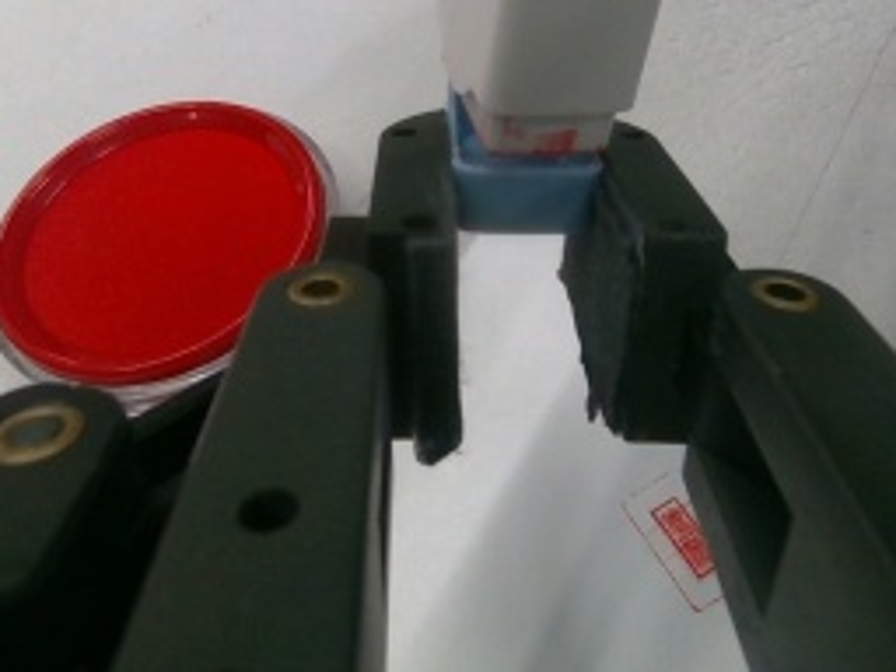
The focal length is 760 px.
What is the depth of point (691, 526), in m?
0.136
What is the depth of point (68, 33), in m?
0.237
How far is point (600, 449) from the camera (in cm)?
14.6
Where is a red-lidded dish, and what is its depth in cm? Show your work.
Pixel: (152, 243)
Edges: (33, 374), (265, 112)
Span in pixels = √((265 - 33)² + (374 - 112)²) = 350 px
Real span ≈ 7.7 cm
Distance from the camera = focal length · real span / span in pixels = 760 · 7.7 / 350 = 16.7 cm
